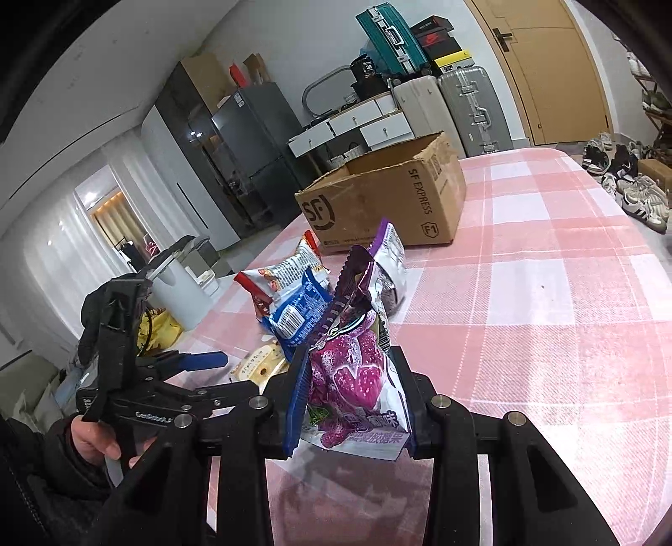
**Question:** What is the direct line distance between the surface at (345, 74) and the surface at (344, 212) (cm)? Round it. Return JSON.
**Answer:** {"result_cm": 242}

**Question:** What's the spatial distance between the surface at (383, 135) and the surface at (201, 246) (cm)? Round it. Return JSON.
**Answer:** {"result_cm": 182}

**Question:** Is it the surface at (383, 135) or the surface at (344, 212) that's farther from the camera? Return JSON.
**Answer:** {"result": "surface at (383, 135)"}

**Question:** Identify whichever of the surface at (497, 262) and the surface at (197, 313) lies farther from the camera. Return JSON.
**Answer:** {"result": "surface at (197, 313)"}

**Question:** How far does the camera sit from the surface at (345, 74) (cm)? Round it. Return JSON.
**Answer:** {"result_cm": 180}

